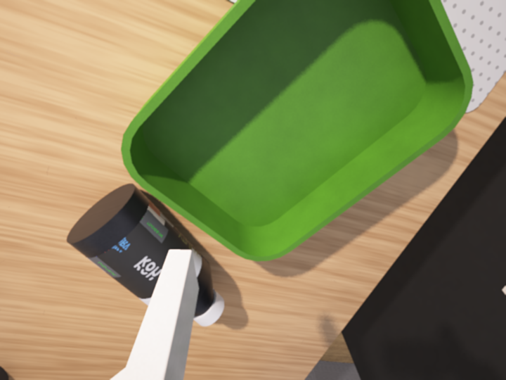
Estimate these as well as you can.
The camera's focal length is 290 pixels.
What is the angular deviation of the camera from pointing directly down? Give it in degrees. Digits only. 31
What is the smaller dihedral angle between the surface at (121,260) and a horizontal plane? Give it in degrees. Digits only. 6
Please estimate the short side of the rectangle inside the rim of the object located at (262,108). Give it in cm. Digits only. 13.2
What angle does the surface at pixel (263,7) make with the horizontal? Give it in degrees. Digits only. 0
